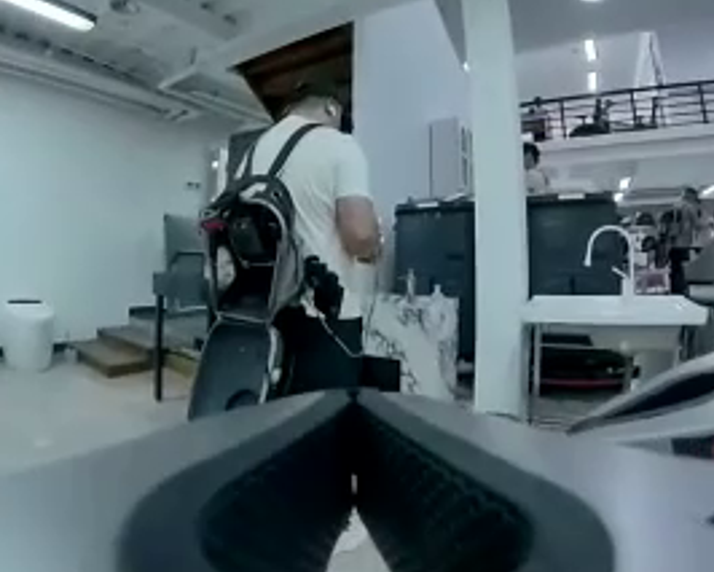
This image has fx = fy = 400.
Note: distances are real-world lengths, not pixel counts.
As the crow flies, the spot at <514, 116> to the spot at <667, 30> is 7.34 m.
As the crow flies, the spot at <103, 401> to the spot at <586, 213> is 3.07 m.
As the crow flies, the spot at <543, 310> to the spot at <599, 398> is 0.67 m.
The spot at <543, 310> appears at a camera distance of 1.62 m.
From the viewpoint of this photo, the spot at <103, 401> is 2.41 m away.
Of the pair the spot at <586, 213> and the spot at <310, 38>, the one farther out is the spot at <310, 38>.
